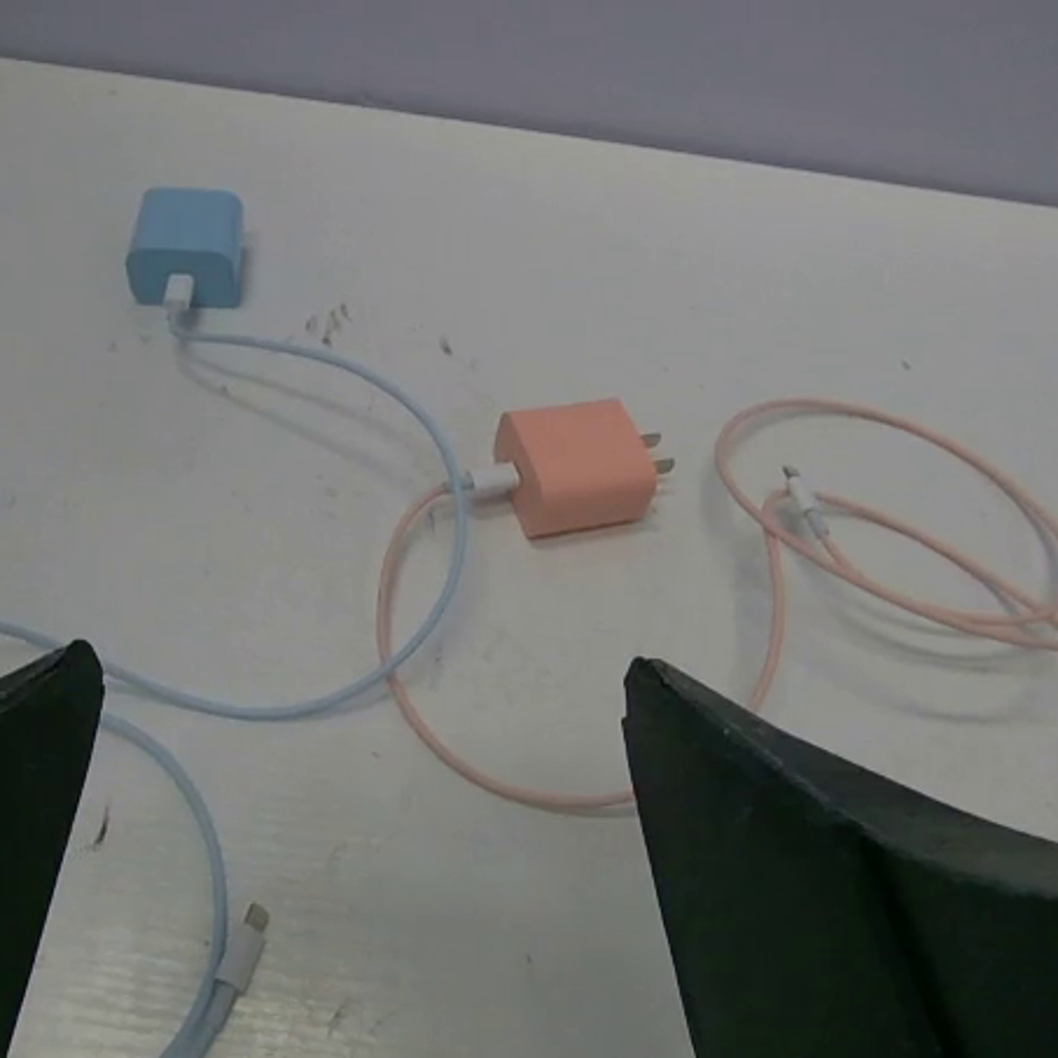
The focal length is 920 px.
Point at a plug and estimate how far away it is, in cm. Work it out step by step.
Position in the image: (582, 461)
Edges: (576, 406), (596, 525)
Span in the image = √((596 - 576)² + (525 - 406)²) = 121 px
Actual span ≈ 4.2 cm
Depth = focal length × actual span / span in the image = 920 × 4.2 / 121 = 31.9 cm
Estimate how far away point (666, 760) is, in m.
0.125
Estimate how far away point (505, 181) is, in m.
0.439
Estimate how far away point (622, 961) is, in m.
0.234
